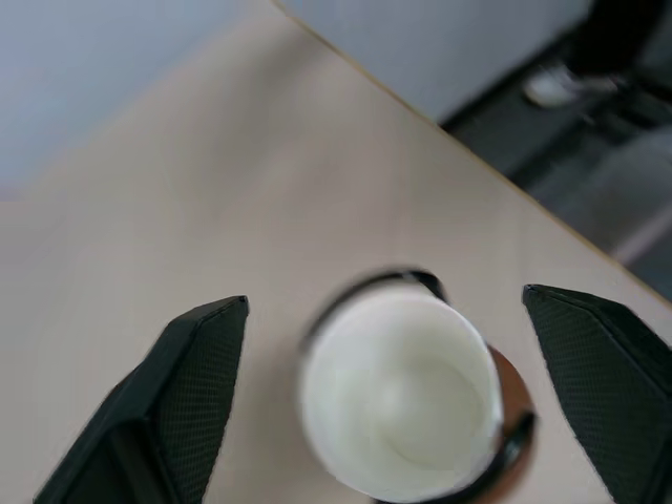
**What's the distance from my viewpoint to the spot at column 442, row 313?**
17.7 cm.

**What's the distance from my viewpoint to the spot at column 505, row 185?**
30.1 cm.

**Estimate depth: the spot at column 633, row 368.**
6.4 cm.

